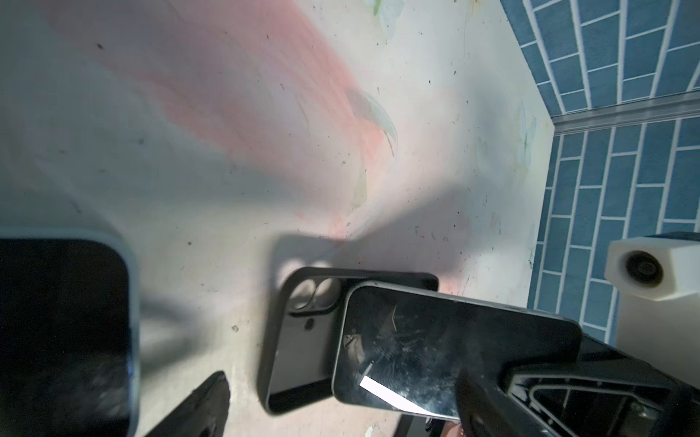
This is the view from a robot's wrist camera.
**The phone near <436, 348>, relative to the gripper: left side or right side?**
right

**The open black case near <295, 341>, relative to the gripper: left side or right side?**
left

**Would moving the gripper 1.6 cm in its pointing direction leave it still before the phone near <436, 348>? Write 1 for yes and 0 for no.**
1

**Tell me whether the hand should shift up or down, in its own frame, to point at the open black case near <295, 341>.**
down

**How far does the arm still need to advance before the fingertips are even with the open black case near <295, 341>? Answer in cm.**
3.8 cm

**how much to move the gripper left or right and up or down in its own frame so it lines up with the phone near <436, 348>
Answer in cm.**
right: 5.7 cm and down: 3.0 cm

